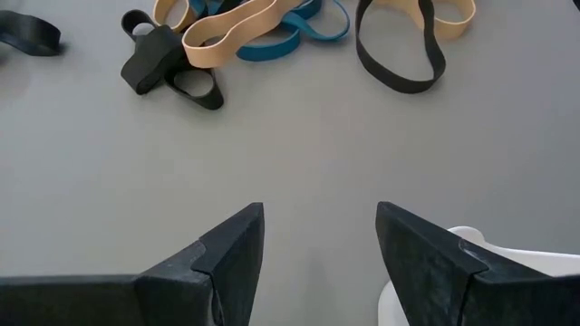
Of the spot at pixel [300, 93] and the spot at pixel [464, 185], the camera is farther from the spot at pixel [300, 93].
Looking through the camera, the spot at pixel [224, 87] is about 23.1 cm away.
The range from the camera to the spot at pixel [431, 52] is 23.5 cm.
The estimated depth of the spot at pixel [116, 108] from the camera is 22.5 cm.
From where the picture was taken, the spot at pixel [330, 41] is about 24.8 cm away.
